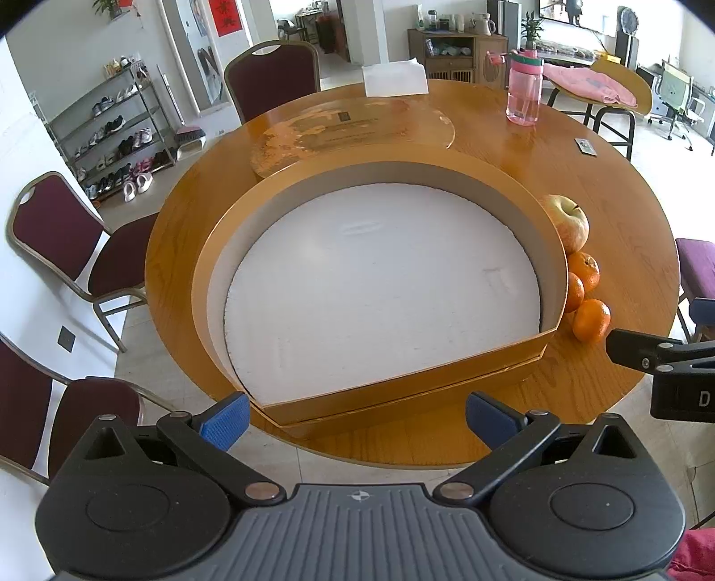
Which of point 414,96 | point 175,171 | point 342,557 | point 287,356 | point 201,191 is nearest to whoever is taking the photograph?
point 342,557

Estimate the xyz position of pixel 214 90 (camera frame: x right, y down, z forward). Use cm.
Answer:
(-140.4, -212.1, 236.9)

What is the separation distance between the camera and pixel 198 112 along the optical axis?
2.275 metres

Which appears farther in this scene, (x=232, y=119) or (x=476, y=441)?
(x=232, y=119)

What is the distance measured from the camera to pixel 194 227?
487 mm

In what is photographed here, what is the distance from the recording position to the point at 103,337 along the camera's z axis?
1.212m

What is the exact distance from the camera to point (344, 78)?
3047mm

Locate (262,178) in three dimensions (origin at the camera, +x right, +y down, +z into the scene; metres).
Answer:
(-0.155, -0.209, 0.462)

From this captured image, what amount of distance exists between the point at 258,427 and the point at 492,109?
0.790 metres

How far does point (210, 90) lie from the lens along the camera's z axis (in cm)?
231.0

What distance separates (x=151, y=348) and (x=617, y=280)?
63.93 inches

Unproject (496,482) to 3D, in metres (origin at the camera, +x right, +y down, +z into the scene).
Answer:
(0.029, 0.036, 0.062)

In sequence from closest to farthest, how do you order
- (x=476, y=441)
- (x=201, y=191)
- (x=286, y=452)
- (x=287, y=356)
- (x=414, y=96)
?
(x=476, y=441)
(x=287, y=356)
(x=201, y=191)
(x=414, y=96)
(x=286, y=452)

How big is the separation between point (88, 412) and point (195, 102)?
2.714 m

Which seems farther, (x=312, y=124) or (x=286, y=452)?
(x=286, y=452)

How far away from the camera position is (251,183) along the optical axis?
0.536m

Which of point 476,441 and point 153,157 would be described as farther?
point 153,157

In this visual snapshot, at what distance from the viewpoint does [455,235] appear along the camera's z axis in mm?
378

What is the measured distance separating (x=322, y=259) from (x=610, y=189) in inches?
20.25

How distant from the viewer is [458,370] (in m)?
0.229

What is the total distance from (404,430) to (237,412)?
19.2 centimetres

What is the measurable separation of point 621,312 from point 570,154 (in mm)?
379

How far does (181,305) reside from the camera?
15.40 inches
